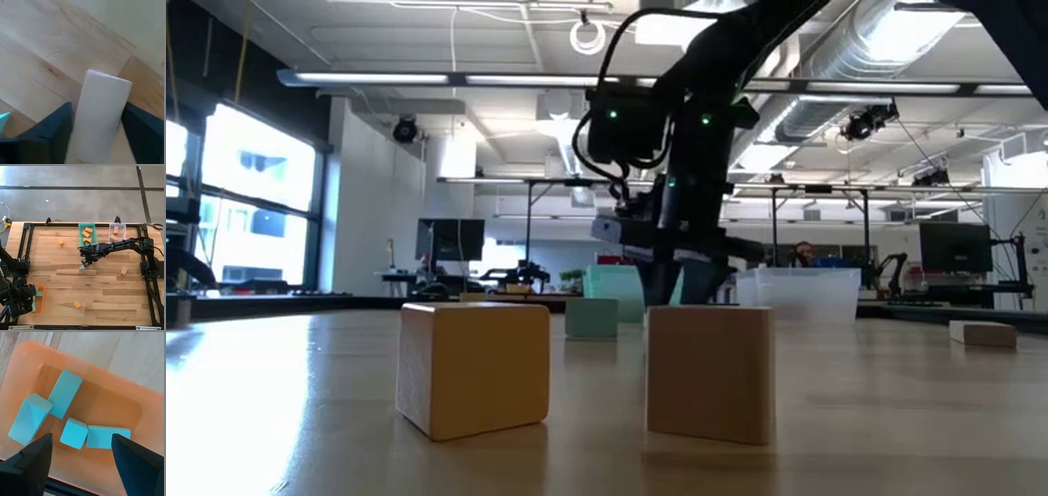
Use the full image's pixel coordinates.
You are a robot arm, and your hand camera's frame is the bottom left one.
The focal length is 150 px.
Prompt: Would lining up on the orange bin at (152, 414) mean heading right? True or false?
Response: True.

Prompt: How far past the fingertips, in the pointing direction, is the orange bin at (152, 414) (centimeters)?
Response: 11.3 centimeters.

